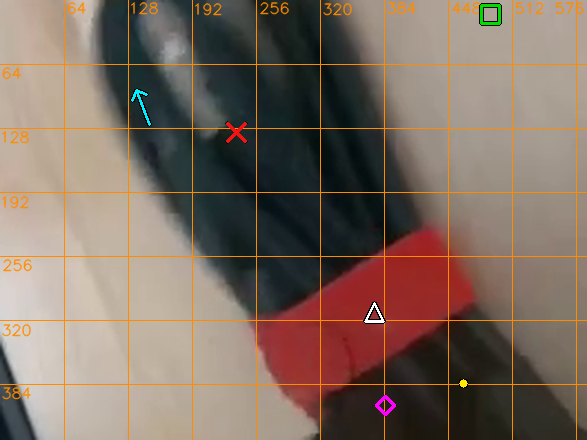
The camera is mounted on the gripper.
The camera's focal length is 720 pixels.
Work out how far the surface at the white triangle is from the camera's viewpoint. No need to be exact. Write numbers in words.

ninety-five millimetres

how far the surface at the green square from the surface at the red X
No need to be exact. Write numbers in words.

thirty-seven millimetres

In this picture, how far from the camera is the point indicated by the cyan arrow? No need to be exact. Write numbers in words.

one hundred eight millimetres

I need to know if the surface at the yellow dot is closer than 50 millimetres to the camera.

no

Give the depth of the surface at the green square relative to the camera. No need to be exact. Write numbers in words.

eighty-eight millimetres

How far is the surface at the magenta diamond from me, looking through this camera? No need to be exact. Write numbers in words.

eighty-eight millimetres

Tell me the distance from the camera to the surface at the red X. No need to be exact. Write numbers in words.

one hundred three millimetres

